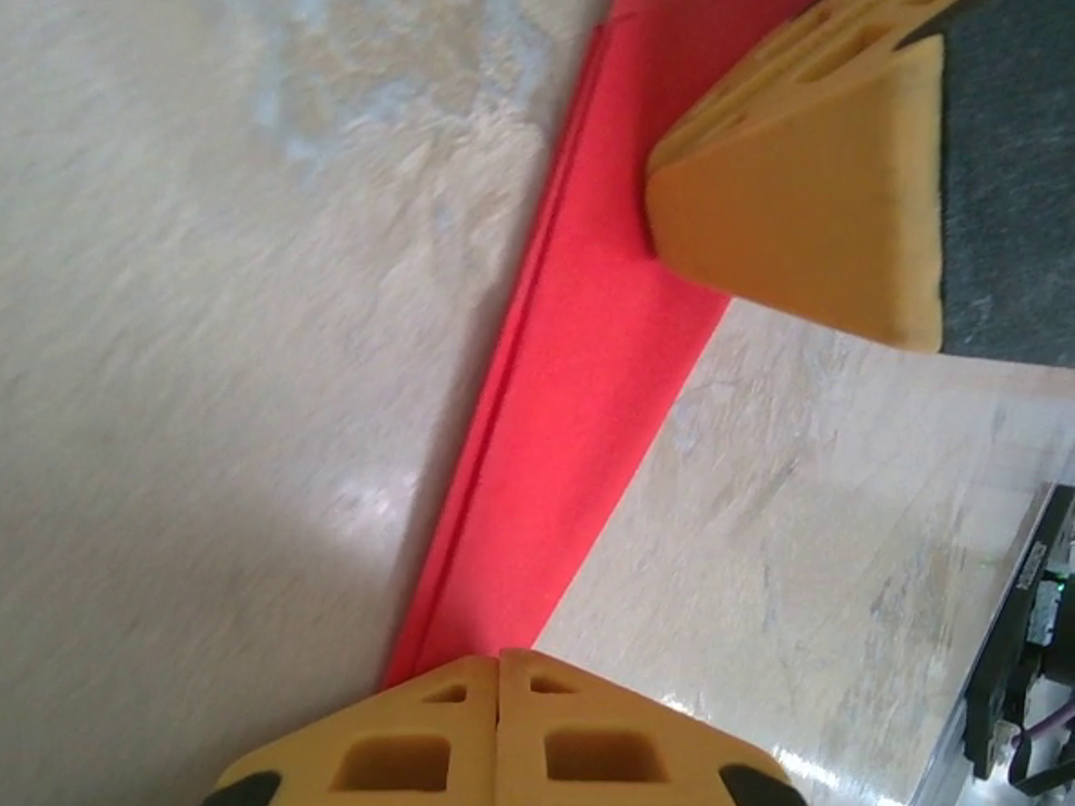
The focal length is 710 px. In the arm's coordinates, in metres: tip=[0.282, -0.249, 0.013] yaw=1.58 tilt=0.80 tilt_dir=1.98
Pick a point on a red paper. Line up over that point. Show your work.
Red paper: at (605, 334)
Where the gripper would land: (479, 676)
Gap right in the picture: about 0.022 m
Gap up in the picture: about 0.045 m
Picture right, in the arm's axes = (cos(yaw), sin(yaw)) = (cos(1.58), sin(1.58)) = (-0.009, 1.000)
Picture up, in the arm's axes = (-sin(yaw), cos(yaw)) = (-1.000, -0.009)
Move = gap right * picture right + gap up * picture up = 0.022 * (-0.009, 1.000) + 0.045 * (-1.000, -0.009) = (-0.045, 0.022) m
Target = tip + move = (0.282, -0.249) + (-0.045, 0.022) = (0.237, -0.227) m
Length of the move = sqrt((-0.045)^2 + 0.022^2) = 0.050 m
Already lined up (within 0.02 m)? 0.050 >= 0.02, so no
